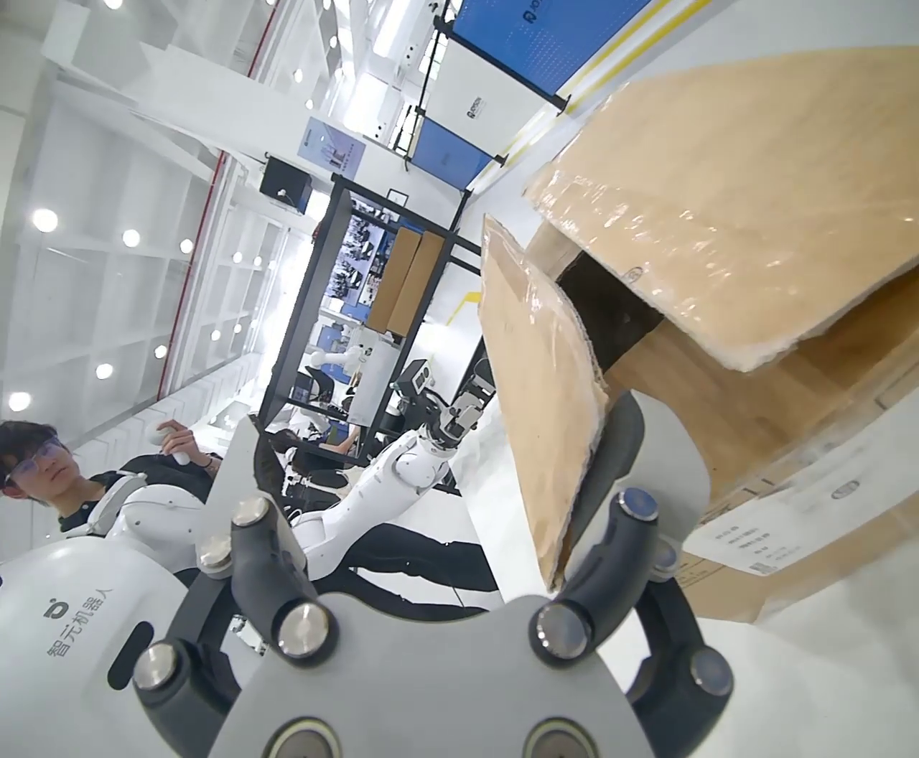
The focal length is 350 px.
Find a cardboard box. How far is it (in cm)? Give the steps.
Location: (406, 243)
Endpoints: (374, 330), (411, 230)
Span in pixels = sqrt((411 - 374)^2 + (330 - 230)^2) = 107 px
Physical span: about 29.2 cm
Depth = focal length * physical span / span in pixels = 350 * 29.2 / 107 = 95.5 cm
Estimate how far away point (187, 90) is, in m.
3.179
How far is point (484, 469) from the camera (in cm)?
60.9
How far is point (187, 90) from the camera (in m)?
3.176
